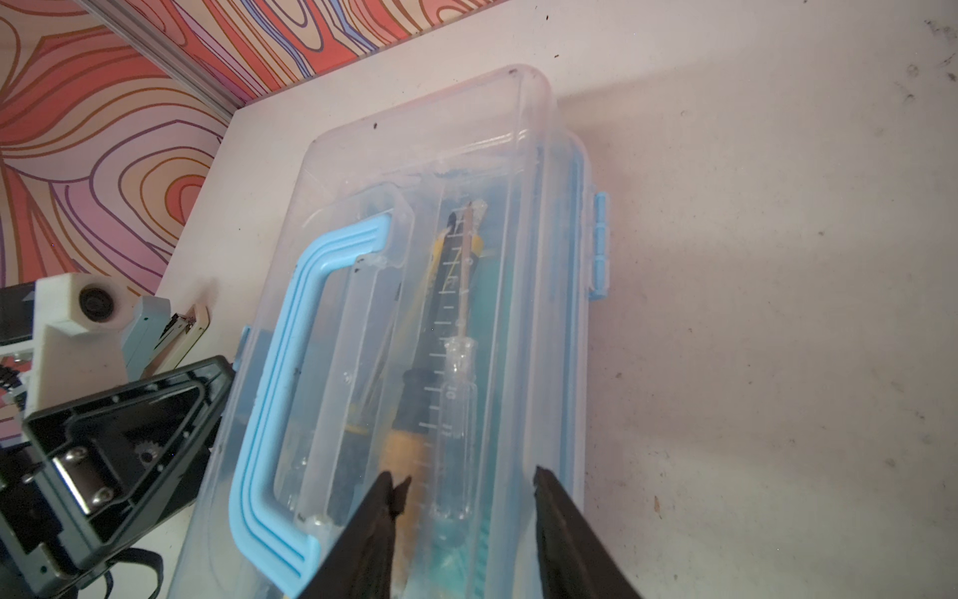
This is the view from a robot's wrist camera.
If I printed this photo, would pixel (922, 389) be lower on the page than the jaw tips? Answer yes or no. No
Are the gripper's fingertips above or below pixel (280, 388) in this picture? Below
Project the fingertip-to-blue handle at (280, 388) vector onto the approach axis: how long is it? About 4.9 cm
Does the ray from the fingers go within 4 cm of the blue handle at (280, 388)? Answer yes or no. No
